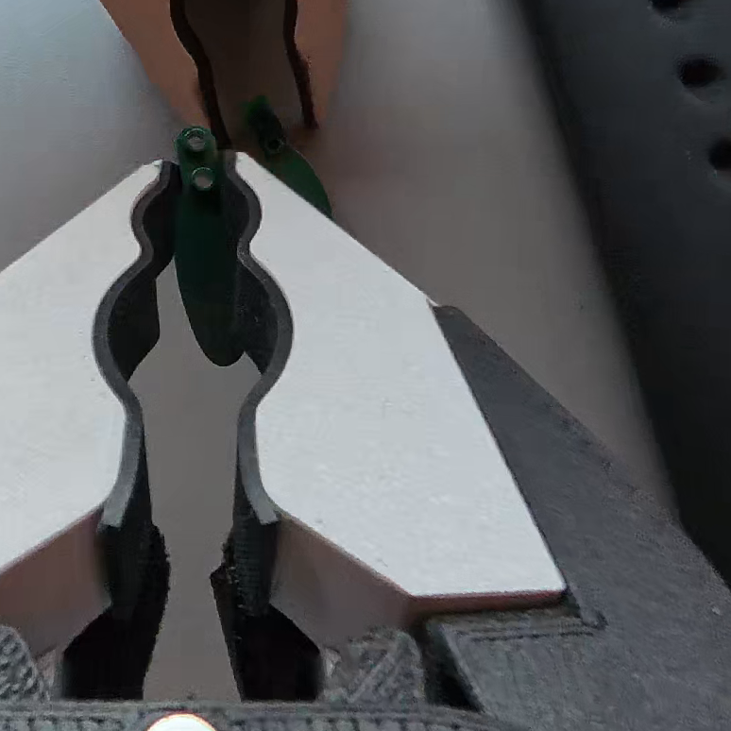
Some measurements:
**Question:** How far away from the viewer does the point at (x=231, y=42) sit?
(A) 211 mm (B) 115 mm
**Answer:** A

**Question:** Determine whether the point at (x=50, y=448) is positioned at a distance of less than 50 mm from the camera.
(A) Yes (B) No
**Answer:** B

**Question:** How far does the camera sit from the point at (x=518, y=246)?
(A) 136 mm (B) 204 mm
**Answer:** B

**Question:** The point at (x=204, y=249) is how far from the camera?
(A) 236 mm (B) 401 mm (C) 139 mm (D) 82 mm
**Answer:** C

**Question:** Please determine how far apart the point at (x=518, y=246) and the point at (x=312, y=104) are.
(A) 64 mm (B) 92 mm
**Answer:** A

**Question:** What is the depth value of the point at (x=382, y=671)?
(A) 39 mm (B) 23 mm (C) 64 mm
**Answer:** C

